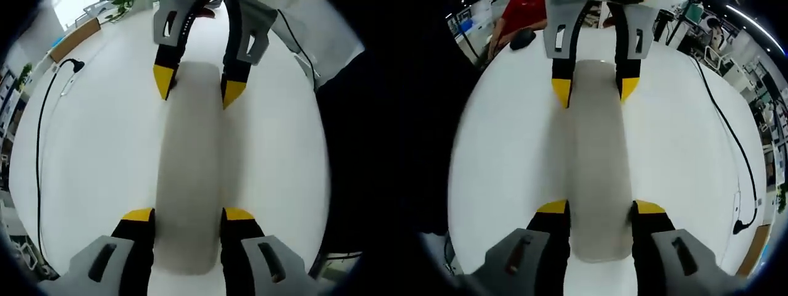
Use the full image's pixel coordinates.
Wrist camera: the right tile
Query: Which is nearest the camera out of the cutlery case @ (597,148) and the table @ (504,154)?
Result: the cutlery case
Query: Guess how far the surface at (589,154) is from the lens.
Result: 107 mm
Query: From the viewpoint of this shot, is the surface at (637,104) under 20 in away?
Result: yes
